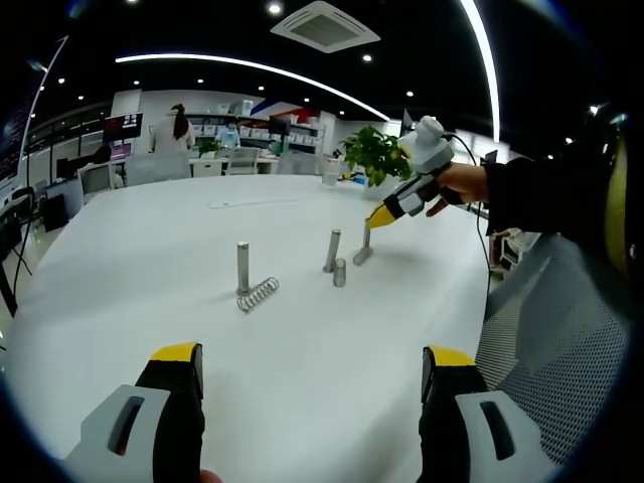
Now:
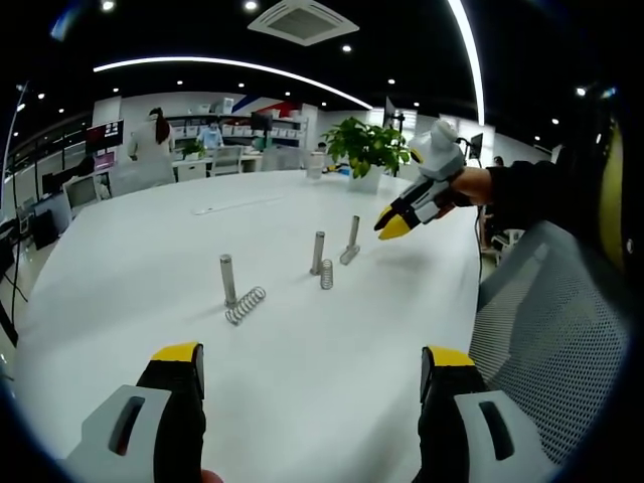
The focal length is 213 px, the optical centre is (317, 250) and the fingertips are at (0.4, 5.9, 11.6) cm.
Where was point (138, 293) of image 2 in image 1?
[147, 276]
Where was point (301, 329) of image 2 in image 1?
[312, 322]
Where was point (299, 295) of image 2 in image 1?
[311, 290]
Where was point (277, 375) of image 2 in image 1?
[285, 365]
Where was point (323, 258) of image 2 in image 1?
[337, 256]
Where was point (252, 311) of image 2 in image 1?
[264, 300]
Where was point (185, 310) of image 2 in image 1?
[195, 295]
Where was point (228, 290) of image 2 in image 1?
[242, 278]
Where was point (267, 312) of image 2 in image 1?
[279, 303]
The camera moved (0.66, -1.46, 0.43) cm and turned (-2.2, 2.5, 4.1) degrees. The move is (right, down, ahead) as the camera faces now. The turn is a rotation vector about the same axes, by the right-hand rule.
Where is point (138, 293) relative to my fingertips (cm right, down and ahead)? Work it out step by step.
Match in image 1: (147, 276)
Lens distortion: too large to triangulate
Estimated depth ≈ 19.4 cm
Right of the camera ≈ -22.5 cm
Down from the camera ≈ 5.4 cm
From the fingertips = (right, down, depth) - fingertips = (-22.5, 5.4, 19.4) - (0.4, 5.9, 11.6) = (-22.9, -0.5, 7.8) cm
Is that point where the fingertips would close? no
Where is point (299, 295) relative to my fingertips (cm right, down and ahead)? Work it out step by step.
Match in image 1: (311, 290)
Lens distortion: small
With the camera's turn undone = (311, 290) rotated by (2.2, -2.5, -4.1) degrees = (304, 282)
Shift in y = 282 - 295 = -13 px
Pixels from centre = 282 - 250 = 32 px
Depth = (focal length * move down - pixels from centre * move ahead) / shift = (213 * (-1.46) - 32 * 0.43) / (-13) = (-310.98 - 13.76) / (-13) = -324.74 / (-13) = 25.0 cm
Right of the camera = (x - centre x) * depth / focal length = (299 - 317) * 25.0 / 213 = -2.1 cm
Down from the camera = (y - centre y) * depth / focal length = (295 - 250) * 25.0 / 213 = 5.3 cm
From the fingertips = (right, down, depth) - fingertips = (-2.1, 5.3, 25.0) - (0.4, 5.9, 11.6) = (-2.5, -0.6, 13.4) cm
Is that point where the fingertips would close? no
